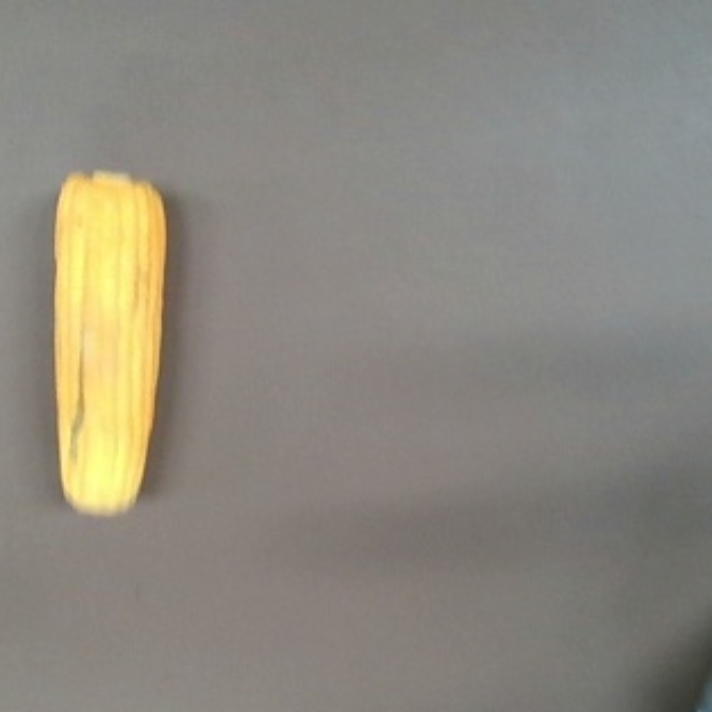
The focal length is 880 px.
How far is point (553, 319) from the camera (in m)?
0.443
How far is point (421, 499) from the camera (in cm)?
46.2
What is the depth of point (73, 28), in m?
0.406
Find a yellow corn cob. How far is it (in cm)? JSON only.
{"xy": [108, 214], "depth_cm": 37.8}
